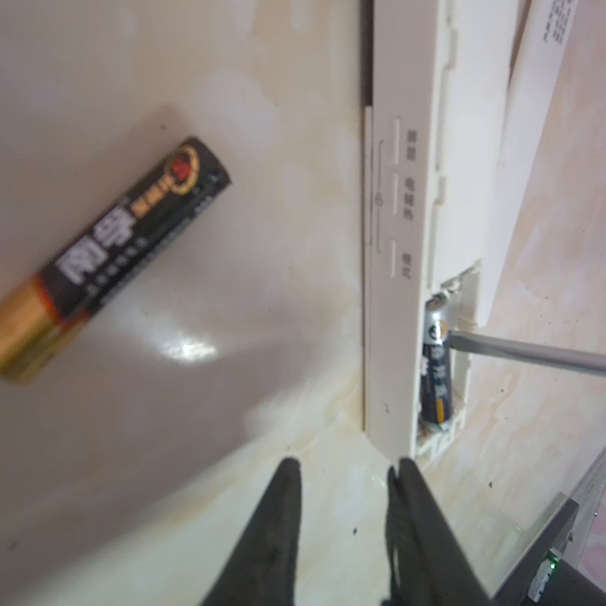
Imagine arms parked at each side of the frame. Which arm, left or right, would need to stretch less to reach the seated battery near (437, 367)?
right
Wedging a spacer between the loose battery near (100, 261) and the seated battery near (437, 367), should it be placed just right or left of the loose battery near (100, 261) in the image?
right
Which side of the loose battery near (100, 261) would you tap to send it away from the middle of the picture, right or left?
right
Reading the picture downward from its upper edge, which comes last, the slim remote near (407, 80) or the seated battery near (437, 367)?
the seated battery
